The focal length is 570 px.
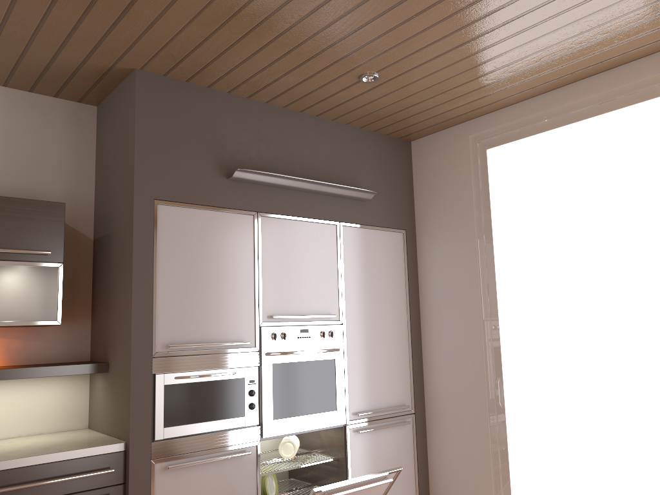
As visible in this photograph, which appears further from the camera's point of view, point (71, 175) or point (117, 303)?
point (71, 175)

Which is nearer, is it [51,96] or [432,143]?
[51,96]

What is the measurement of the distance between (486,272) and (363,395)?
1.07m

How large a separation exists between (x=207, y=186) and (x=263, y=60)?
2.32ft

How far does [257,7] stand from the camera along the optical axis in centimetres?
233

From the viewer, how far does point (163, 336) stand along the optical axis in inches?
109

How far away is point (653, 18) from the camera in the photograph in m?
2.52

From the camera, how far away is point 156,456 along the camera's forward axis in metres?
2.66

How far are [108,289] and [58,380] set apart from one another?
0.55 m

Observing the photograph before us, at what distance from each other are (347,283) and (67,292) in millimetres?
1590

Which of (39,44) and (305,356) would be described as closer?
(39,44)

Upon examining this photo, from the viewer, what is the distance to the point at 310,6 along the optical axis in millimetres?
2338

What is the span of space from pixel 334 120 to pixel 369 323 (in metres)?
1.31

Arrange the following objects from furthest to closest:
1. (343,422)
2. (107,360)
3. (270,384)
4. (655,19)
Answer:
(343,422) → (270,384) → (107,360) → (655,19)

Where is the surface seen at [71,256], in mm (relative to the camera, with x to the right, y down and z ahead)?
(-1402, 47, 3104)

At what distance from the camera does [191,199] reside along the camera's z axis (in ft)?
9.64

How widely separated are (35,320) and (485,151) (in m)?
2.71

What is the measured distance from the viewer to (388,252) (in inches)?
150

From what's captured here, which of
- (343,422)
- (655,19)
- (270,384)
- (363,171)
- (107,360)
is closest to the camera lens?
(655,19)

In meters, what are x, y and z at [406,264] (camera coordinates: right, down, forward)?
(0.52, 0.12, 3.91)

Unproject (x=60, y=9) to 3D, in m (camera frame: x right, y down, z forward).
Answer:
(-1.09, -0.96, 2.31)

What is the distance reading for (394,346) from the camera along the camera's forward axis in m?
3.74

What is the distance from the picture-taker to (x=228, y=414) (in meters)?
2.92
